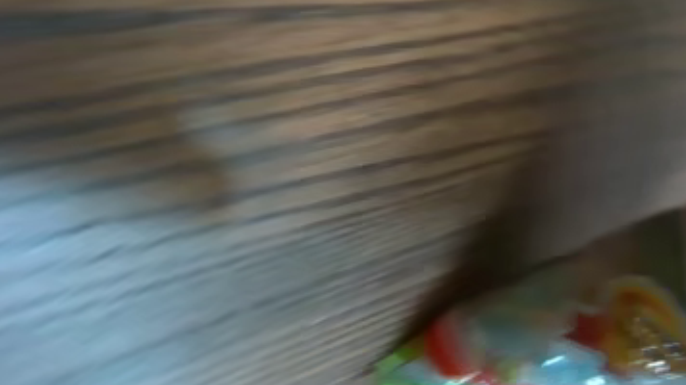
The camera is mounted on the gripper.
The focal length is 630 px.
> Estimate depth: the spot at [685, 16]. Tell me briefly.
The depth is 5.1 in.
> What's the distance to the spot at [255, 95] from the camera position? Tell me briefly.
3.5 in, roughly.
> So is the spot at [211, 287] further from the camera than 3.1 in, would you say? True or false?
True.
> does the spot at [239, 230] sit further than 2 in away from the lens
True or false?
True.
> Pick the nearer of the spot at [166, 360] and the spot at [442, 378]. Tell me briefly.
Looks like the spot at [166, 360].
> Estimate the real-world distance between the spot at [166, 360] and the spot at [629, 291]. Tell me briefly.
I'd say 3.7 in.
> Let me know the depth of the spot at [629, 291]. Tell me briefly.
It's 5.1 in away.
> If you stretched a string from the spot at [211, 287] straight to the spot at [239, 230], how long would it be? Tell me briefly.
I'd say 0.5 in.
